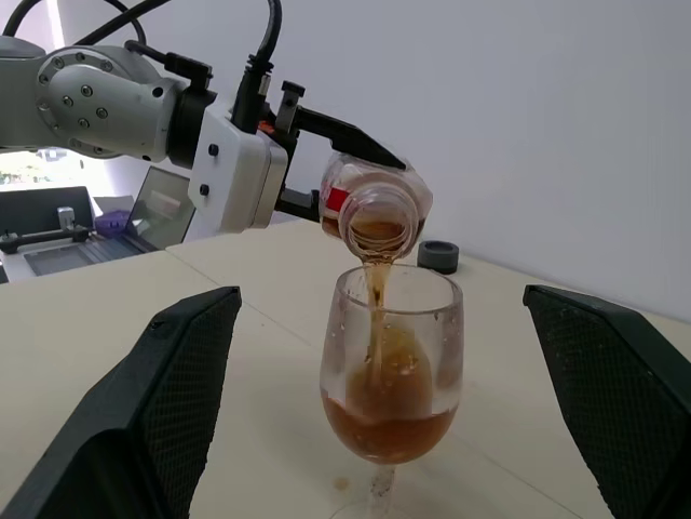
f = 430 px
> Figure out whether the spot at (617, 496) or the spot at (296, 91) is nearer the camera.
The spot at (617, 496)
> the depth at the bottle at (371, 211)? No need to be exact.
Roughly 0.21 m
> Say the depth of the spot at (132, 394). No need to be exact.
Roughly 0.06 m
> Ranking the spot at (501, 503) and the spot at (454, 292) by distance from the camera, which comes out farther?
The spot at (501, 503)
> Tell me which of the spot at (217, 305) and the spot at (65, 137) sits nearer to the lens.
The spot at (217, 305)
